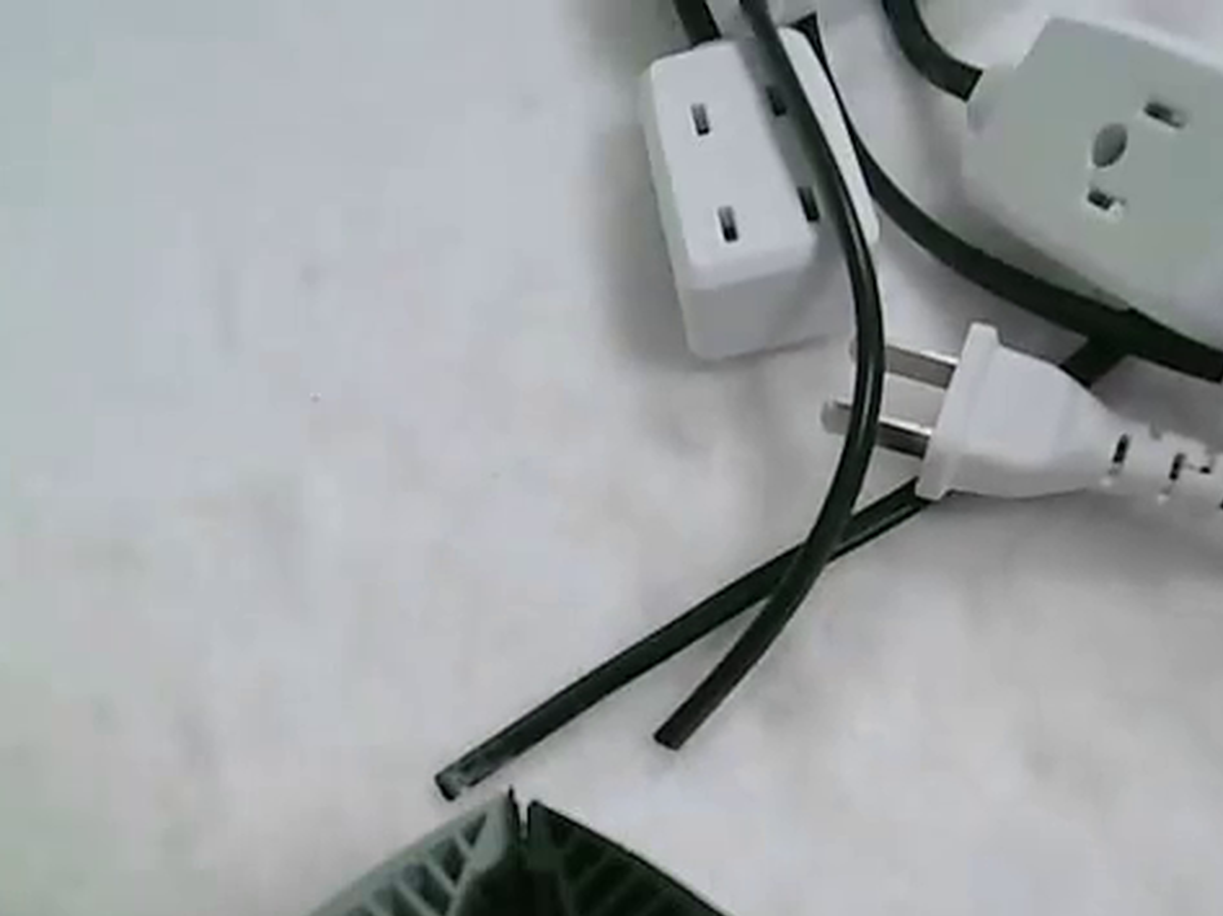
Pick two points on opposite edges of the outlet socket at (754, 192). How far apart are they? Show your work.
Physical size ≈ 2.0 cm
Edge pixels: (664, 213), (815, 179)
Apparent size = √((815 − 664)² + (213 − 179)²) = 155 px
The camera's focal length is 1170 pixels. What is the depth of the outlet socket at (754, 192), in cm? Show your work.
Distance from the camera = focal length × physical size / apparent size = 1170 × 2.0 / 155 = 15.1 cm
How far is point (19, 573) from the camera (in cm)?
17.4
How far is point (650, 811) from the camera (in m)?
0.147
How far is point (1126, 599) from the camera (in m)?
0.145
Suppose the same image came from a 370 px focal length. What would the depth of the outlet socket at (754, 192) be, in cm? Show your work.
Distance from the camera = focal length × physical size / apparent size = 370 × 2.0 / 155 = 4.8 cm
